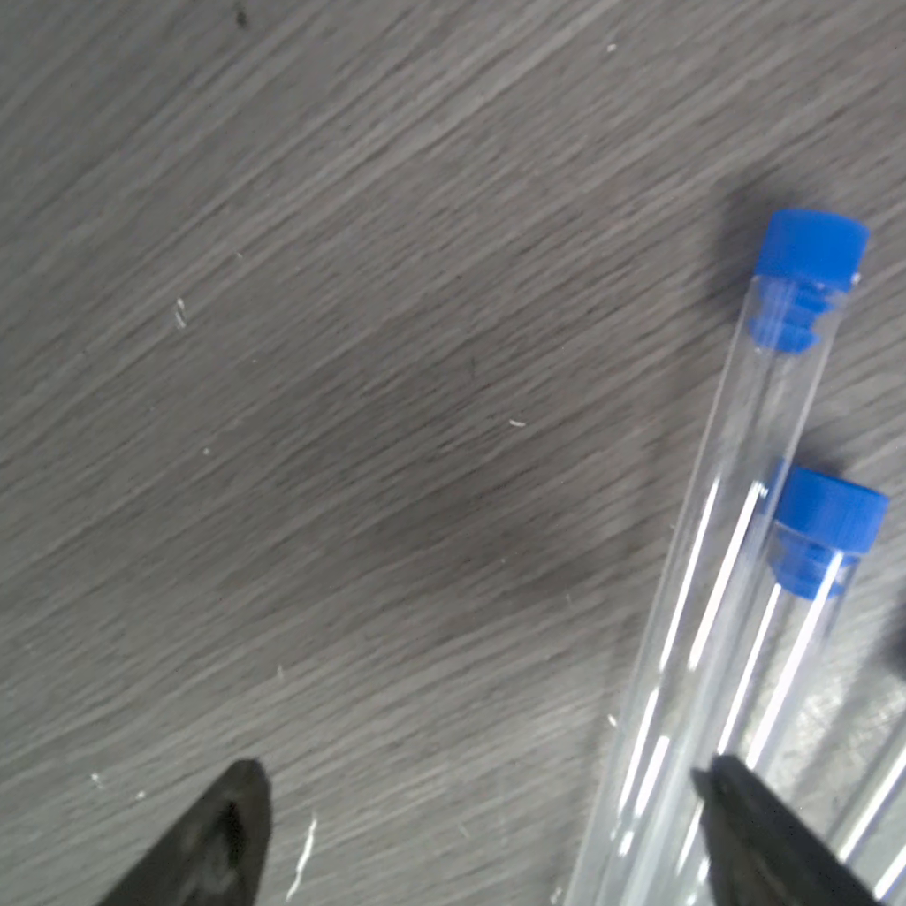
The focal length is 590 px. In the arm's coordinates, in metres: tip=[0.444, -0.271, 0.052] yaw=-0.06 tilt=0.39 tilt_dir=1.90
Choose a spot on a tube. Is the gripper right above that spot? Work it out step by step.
Tube: at (813, 243)
Spot straight below the gripper: (488, 694)
Gap right in the image: about 0.055 m
Gap up in the image: about 0.083 m
Image right, in the arm's axes = (cos(yaw), sin(yaw)) = (cos(-0.06), sin(-0.06)) = (0.998, -0.060)
Image up, in the arm's axes = (-sin(yaw), cos(yaw)) = (0.060, 0.998)
Move = gap right * image right + gap up * image up = 0.055 * (0.998, -0.060) + 0.083 * (0.060, 0.998) = (0.060, 0.080) m
Goal = tip + move = (0.444, -0.271) + (0.060, 0.080) = (0.504, -0.191) m
Length of the move = sqrt(0.060^2 + 0.080^2) = 0.100 m
Lined up (within 0.02 m)? 0.100 >= 0.02, so no
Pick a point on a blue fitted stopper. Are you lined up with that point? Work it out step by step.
Blue fitted stopper: at (831, 512)
Spot straight below the gripper: (488, 694)
Gap right in the image: about 0.061 m
Gap up in the image: about 0.042 m
Image right, in the arm's axes = (cos(yaw), sin(yaw)) = (cos(-0.06), sin(-0.06)) = (0.998, -0.060)
Image up, in the arm's axes = (-sin(yaw), cos(yaw)) = (0.060, 0.998)
Move = gap right * image right + gap up * image up = 0.061 * (0.998, -0.060) + 0.042 * (0.060, 0.998) = (0.063, 0.038) m
Goal = tip + move = (0.444, -0.271) + (0.063, 0.038) = (0.507, -0.233) m
Length of the move = sqrt(0.063^2 + 0.038^2) = 0.074 m
Lined up (within 0.02 m)? 0.074 >= 0.02, so no
